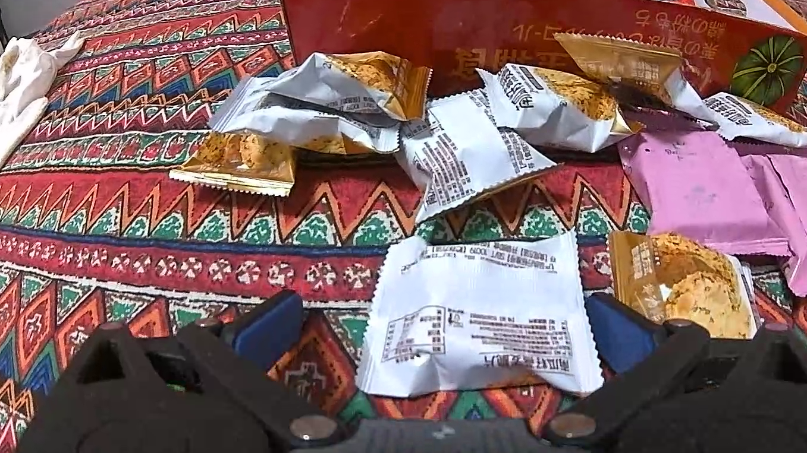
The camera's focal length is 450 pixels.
Input: Measure longest side of the white snack packet at (476, 321).
Output: 73 millimeters.
Input: From this vantage point, how far off is the counter at (155, 220)?
Output: 180 millimeters.
Input: Which is the closer of the two, the open red box at (512, 30) or the white snack packet at (476, 321)?
Output: The white snack packet.
